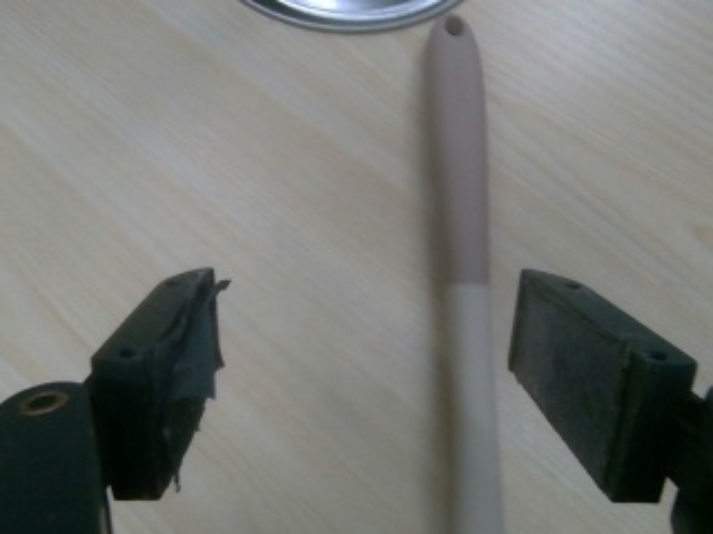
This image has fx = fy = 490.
How far does the camera sit from the handle at (460, 201)? Roughly is fine.
Answer: Around 0.19 m.
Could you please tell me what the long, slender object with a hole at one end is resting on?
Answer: It is resting on a light, wood-grained surface.
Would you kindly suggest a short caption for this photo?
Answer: Long two-tone handle between gripper jaws
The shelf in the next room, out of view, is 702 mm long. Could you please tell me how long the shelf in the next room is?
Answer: 702 mm
What's the depth to the spot at (551, 221)? Roughly is fine.
Answer: About 0.19 m.
From this vantage point, how far off is the spot at (201, 212)? Roughly is fine.
Answer: The spot at (201, 212) sits about 0.18 m away.
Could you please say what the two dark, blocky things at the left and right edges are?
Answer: Gripper fingers
